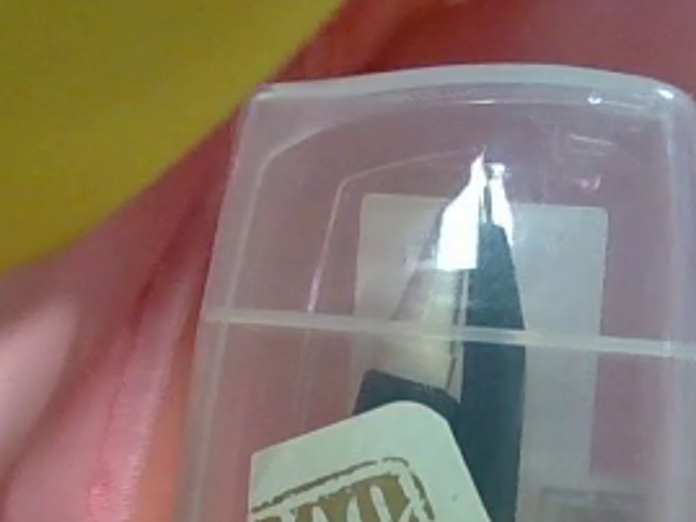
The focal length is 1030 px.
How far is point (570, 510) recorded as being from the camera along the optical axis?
3.20 inches

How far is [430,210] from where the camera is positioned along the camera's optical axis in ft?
0.296

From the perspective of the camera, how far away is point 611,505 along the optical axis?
82 millimetres

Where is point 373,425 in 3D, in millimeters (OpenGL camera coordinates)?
(2, -14, -84)

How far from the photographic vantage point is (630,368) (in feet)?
0.283

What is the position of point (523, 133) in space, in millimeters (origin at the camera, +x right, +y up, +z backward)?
(16, 11, -93)

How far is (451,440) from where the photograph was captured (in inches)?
3.26

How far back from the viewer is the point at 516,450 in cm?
8.3

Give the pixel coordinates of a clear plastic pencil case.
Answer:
(446, 507)

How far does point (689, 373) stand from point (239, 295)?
4.0cm

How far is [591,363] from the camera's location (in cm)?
8.6

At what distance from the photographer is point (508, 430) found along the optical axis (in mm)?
83
